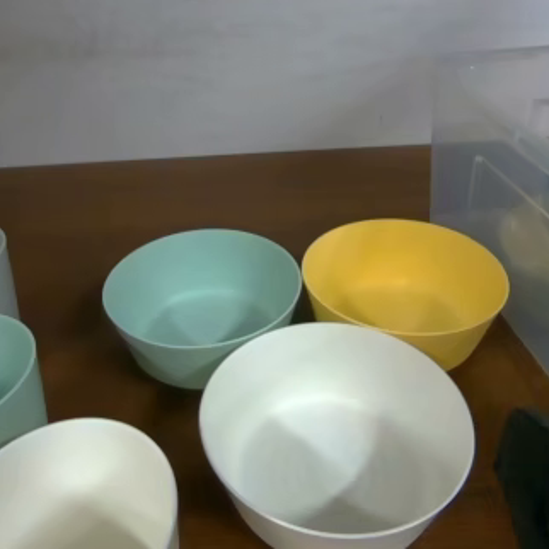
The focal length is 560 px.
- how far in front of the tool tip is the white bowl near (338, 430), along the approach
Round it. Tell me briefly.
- Around 14 cm to go.
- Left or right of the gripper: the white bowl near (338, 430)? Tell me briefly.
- Right, that's it.
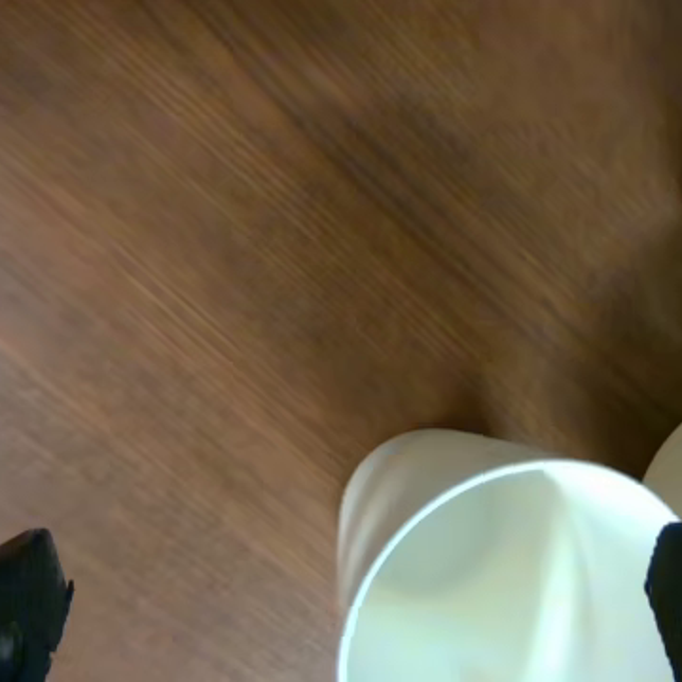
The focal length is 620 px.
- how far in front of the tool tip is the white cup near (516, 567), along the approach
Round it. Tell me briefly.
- Around 7 cm to go.
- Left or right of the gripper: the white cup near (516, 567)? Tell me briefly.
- Right, that's it.
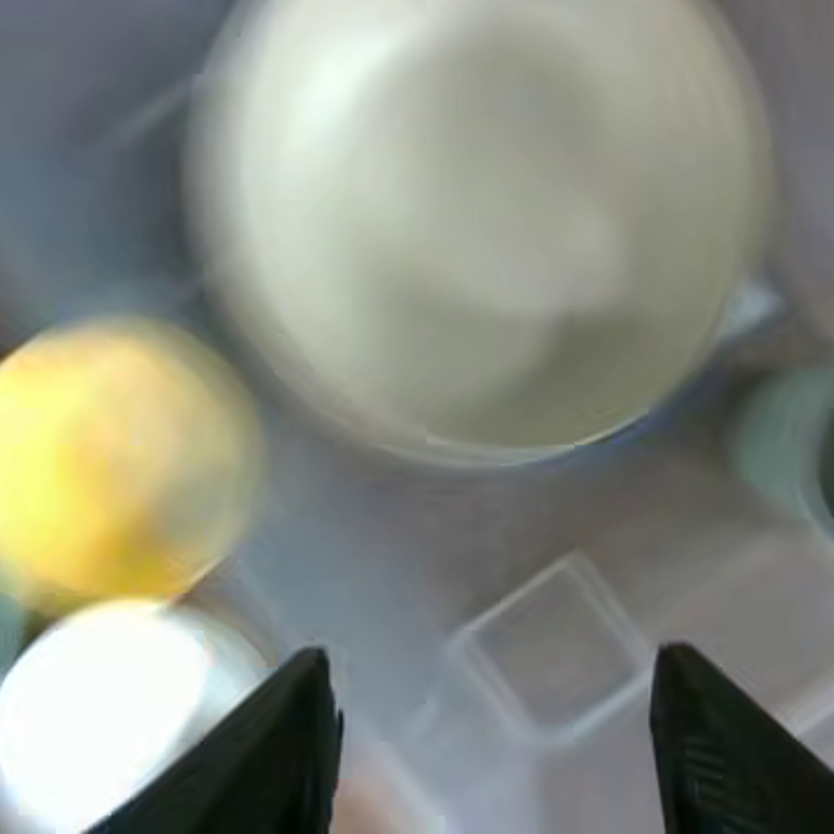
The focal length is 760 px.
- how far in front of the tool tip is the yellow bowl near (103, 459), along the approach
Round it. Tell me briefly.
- Around 23 cm to go.
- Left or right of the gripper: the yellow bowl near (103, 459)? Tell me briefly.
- Left, that's it.
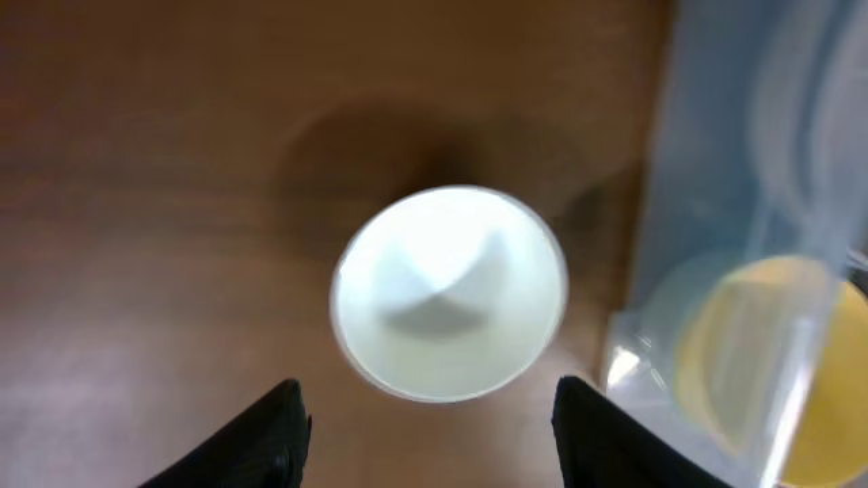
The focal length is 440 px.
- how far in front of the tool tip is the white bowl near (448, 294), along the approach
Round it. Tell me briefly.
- Around 16 cm to go.
